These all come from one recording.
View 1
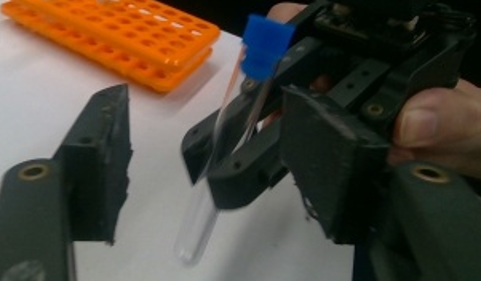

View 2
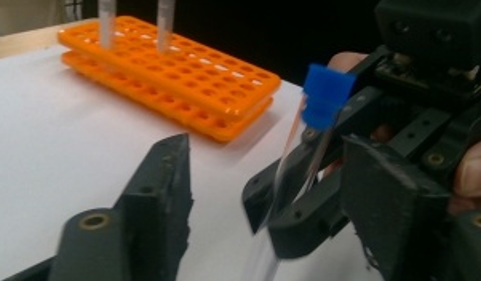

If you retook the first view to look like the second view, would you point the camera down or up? Up.
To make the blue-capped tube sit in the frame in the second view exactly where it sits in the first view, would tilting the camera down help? Yes.
